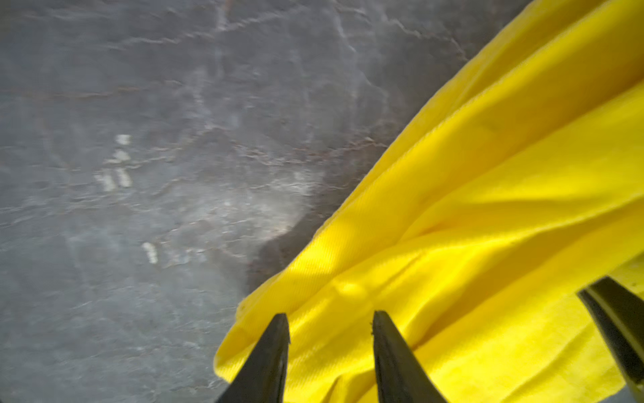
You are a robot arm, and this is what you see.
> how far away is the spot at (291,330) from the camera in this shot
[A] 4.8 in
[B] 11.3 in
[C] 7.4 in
[A]
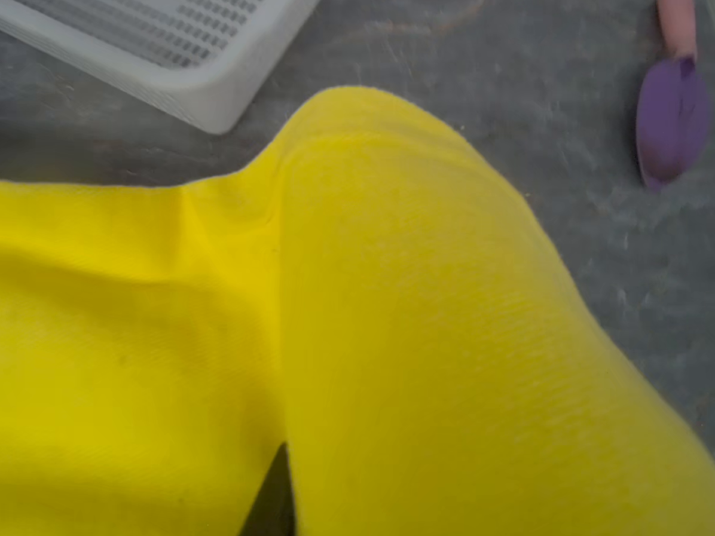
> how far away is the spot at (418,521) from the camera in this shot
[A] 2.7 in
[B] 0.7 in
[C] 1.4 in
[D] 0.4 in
[A]
